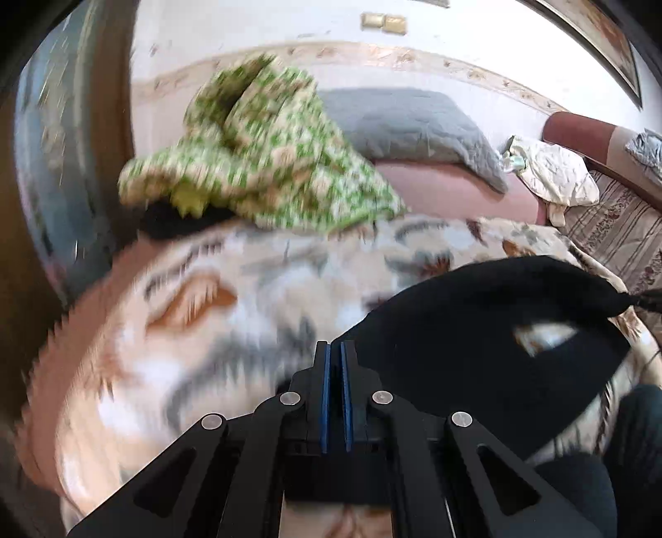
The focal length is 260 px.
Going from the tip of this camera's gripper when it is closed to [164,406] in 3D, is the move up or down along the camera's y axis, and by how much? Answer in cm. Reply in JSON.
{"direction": "down", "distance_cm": 8.4}

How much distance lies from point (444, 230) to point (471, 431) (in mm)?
623

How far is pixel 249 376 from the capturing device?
22.8 cm

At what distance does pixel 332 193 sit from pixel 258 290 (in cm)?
29.6

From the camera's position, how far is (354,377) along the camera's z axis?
3.43 inches

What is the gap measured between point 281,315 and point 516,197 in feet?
2.784

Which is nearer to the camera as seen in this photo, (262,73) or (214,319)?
(214,319)

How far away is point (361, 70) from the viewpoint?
29.35 inches

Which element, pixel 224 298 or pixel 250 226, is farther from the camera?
pixel 250 226

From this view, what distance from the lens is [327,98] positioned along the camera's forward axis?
81.1 centimetres

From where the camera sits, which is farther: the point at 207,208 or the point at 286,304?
the point at 207,208

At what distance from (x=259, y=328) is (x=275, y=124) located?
41.9 cm

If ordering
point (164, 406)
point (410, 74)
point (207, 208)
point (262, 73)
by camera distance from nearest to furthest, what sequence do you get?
point (164, 406)
point (262, 73)
point (207, 208)
point (410, 74)

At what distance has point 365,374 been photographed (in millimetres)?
89

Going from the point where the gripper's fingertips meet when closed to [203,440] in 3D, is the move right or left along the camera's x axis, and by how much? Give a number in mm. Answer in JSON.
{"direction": "left", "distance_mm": 35}

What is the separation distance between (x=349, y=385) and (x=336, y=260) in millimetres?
314

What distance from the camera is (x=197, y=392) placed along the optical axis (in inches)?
8.15

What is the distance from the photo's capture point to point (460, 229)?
61.5cm

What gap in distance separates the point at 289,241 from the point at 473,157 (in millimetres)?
568

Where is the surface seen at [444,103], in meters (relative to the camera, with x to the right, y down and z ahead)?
(0.409, -0.669, 0.709)

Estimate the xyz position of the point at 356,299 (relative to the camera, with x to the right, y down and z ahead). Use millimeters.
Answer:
(28, 20, 335)

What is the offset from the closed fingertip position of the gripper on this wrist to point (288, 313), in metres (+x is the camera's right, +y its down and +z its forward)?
(-0.055, 0.001, 0.178)

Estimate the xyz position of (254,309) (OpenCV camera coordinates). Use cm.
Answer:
(-10.1, 3.1, 31.2)

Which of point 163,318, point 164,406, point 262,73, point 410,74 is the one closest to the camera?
point 164,406

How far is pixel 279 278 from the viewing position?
1.094 feet

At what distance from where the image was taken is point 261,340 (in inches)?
10.58

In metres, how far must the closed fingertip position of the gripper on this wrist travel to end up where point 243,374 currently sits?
0.142
